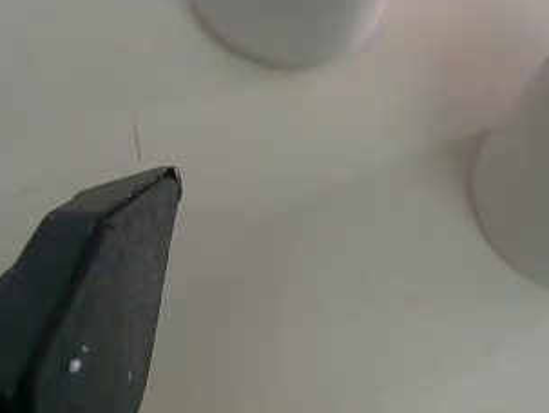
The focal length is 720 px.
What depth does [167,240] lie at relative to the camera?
100 millimetres

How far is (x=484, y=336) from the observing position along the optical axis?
24.5 cm

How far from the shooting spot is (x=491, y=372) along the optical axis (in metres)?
0.239

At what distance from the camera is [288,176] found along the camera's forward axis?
0.262 meters

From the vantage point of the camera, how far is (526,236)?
0.792 ft

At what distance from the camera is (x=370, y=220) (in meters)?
0.259

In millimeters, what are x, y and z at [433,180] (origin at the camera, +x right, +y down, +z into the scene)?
(61, -10, 269)

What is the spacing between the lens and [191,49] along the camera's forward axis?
27.6cm

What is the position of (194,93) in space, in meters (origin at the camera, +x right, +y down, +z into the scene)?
(-0.030, -0.043, 0.270)

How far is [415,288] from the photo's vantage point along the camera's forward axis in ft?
0.820

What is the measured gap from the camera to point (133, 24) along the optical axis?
278 mm

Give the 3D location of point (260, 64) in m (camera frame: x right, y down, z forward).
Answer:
(-0.005, -0.056, 0.277)
